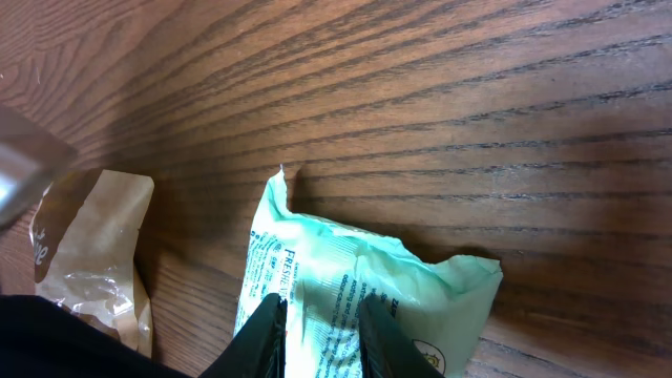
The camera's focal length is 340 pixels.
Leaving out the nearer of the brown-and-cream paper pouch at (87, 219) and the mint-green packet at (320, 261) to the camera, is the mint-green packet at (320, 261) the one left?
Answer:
no
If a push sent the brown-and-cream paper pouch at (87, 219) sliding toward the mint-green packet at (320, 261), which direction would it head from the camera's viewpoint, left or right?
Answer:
right
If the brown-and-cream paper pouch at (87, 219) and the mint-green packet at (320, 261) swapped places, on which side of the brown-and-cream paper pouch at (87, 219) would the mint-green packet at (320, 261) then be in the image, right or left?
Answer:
left
